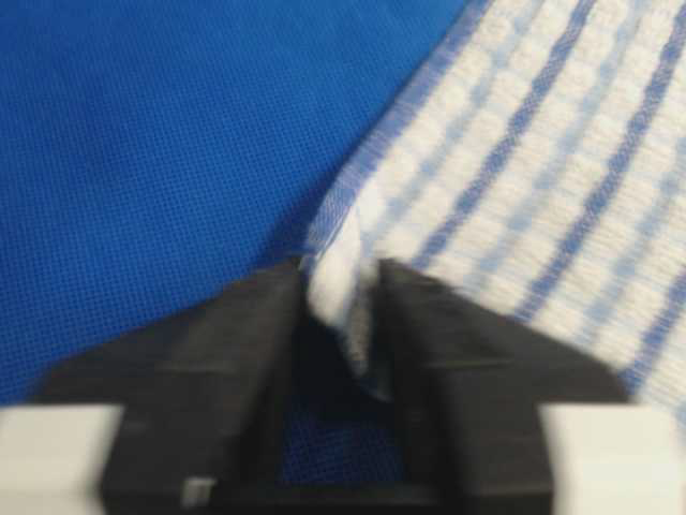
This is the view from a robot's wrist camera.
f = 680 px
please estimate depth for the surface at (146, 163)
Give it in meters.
It's about 0.142 m away.
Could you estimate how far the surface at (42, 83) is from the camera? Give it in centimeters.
14.8 cm from the camera.
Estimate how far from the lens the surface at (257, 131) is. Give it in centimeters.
The surface at (257, 131) sits about 14.4 cm away.
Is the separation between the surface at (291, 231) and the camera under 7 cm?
no
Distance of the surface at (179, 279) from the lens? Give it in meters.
0.135 m.
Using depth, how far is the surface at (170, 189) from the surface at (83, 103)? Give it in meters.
approx 0.028 m
